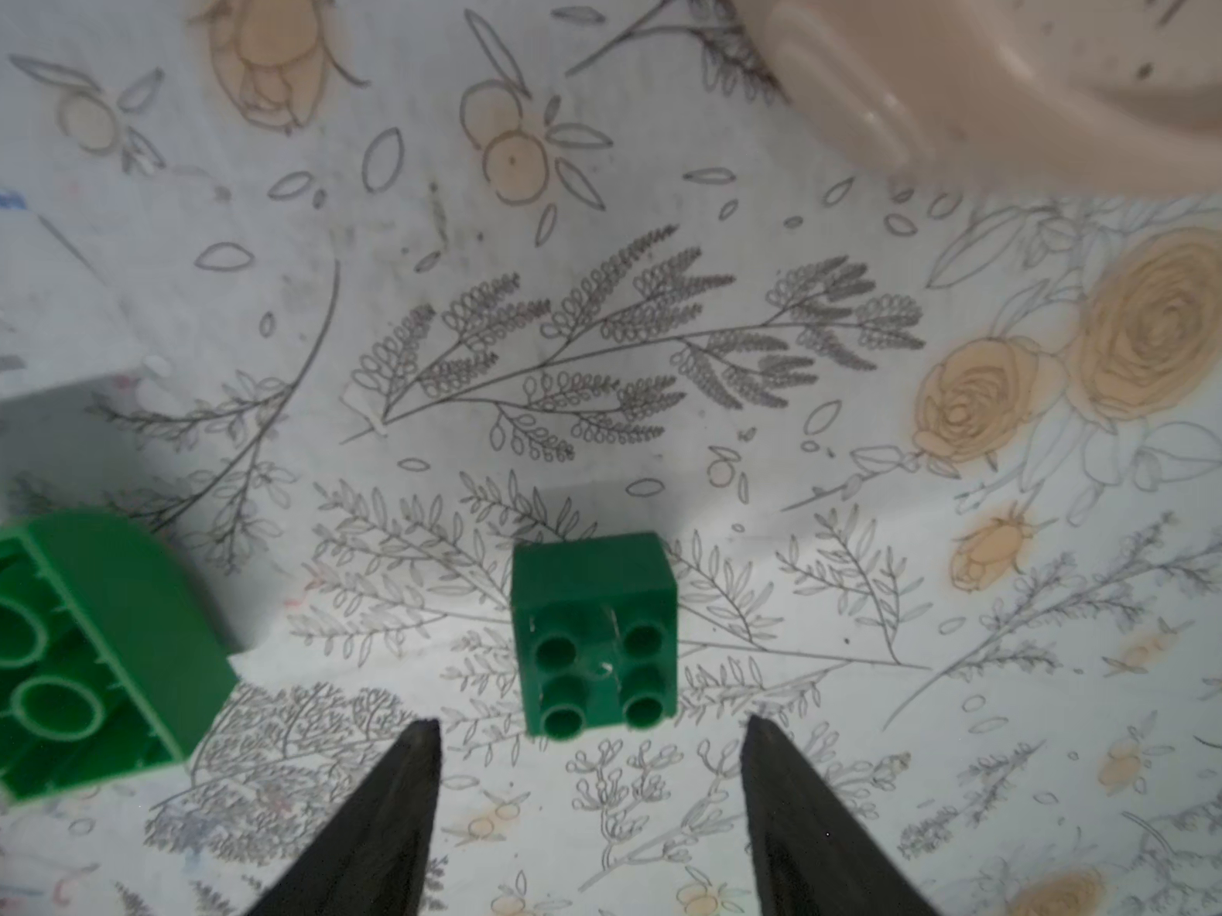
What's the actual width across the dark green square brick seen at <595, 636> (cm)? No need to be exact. 3 centimetres
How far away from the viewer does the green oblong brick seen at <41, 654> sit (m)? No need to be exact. 0.09 metres
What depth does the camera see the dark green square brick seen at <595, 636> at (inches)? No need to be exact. 4 inches
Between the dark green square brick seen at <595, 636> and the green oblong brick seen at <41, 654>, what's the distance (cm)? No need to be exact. 9 centimetres
